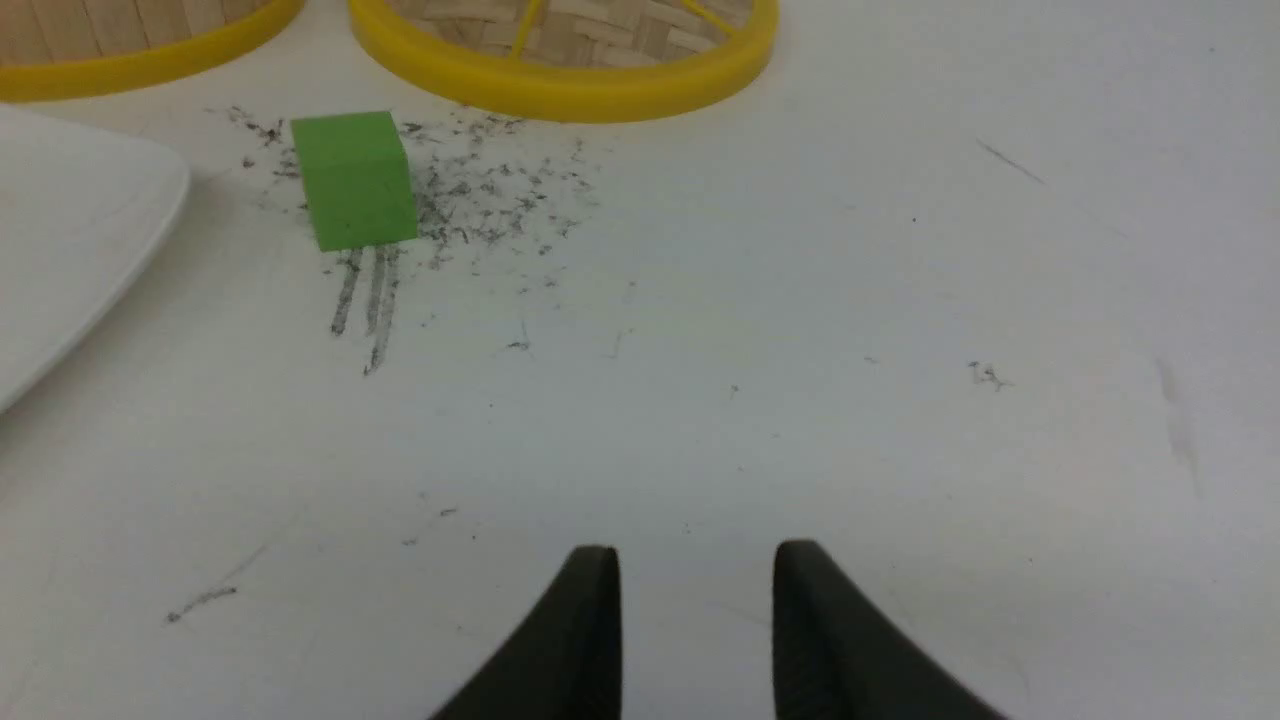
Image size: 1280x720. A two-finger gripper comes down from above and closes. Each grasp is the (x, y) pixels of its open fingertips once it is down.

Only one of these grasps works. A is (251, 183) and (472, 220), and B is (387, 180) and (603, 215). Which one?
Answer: A

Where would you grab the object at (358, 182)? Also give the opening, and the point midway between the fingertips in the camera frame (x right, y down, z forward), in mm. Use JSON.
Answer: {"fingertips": [[276, 212], [436, 191]], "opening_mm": 57, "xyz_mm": [-110, -64, 334]}

